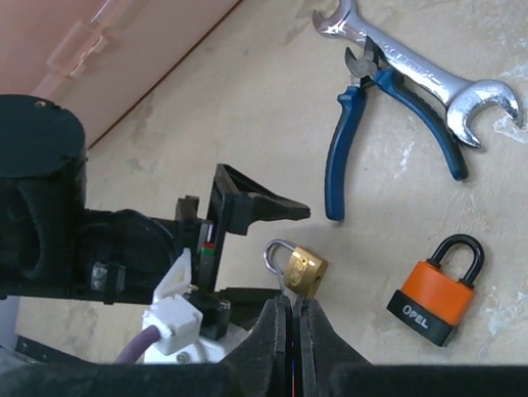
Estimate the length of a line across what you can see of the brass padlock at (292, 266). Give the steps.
Physical span ~ 3.6 cm
Edge pixels: (283, 284), (302, 247)
Span in the image = sqrt((302 - 283)**2 + (284 - 247)**2) = 42 px
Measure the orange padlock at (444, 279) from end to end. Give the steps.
Physical span ~ 7.2 cm
Edge pixels: (413, 329), (471, 237)
Span in the image = sqrt((471 - 413)**2 + (329 - 237)**2) = 109 px
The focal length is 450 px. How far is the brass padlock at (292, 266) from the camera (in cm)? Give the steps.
Depth = focal length * physical span / span in the image = 450 * 3.6 / 42 = 38.6 cm
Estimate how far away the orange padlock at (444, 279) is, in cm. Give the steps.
Depth = focal length * physical span / span in the image = 450 * 7.2 / 109 = 29.7 cm
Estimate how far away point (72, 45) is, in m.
0.469
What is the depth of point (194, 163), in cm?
50.3
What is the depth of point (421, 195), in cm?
33.2
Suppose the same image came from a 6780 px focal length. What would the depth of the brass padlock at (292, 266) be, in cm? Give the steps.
Depth = focal length * physical span / span in the image = 6780 * 3.6 / 42 = 581.1 cm
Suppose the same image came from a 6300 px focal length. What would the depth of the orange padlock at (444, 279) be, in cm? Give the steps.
Depth = focal length * physical span / span in the image = 6300 * 7.2 / 109 = 416.1 cm
